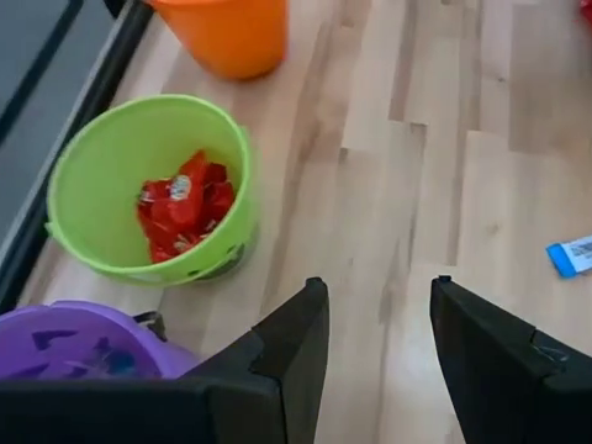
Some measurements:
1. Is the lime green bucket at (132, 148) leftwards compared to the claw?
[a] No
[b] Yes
b
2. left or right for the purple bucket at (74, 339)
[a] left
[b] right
a
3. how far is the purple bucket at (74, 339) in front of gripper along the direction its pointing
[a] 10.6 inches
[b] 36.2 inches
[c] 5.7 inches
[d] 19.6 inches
c
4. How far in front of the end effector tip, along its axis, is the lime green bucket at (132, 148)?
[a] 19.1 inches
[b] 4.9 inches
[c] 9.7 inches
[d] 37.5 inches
c
